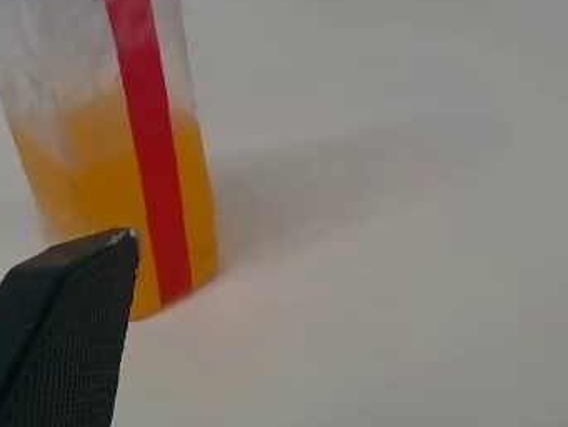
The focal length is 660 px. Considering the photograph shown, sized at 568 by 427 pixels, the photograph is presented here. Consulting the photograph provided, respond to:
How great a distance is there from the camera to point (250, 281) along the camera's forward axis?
23.1cm

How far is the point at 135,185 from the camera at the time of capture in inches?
7.83

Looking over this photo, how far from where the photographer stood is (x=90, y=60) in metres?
0.175

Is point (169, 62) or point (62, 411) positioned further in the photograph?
point (169, 62)

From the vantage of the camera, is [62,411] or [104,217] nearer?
[62,411]

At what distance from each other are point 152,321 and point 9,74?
0.090 metres

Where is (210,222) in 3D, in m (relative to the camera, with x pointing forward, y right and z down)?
(0.225, -0.025, 0.003)

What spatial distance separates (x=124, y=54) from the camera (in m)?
0.178

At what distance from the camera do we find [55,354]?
7.1 centimetres

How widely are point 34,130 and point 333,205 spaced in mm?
116

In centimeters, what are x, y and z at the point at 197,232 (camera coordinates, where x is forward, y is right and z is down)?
(22.1, -2.9, 0.7)

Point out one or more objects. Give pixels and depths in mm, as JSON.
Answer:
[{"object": "bottle", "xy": [80, 40], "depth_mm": 172}]

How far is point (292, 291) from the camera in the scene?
0.739ft

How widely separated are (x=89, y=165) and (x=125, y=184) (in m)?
0.012

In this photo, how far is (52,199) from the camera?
0.203m

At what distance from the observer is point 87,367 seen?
80mm
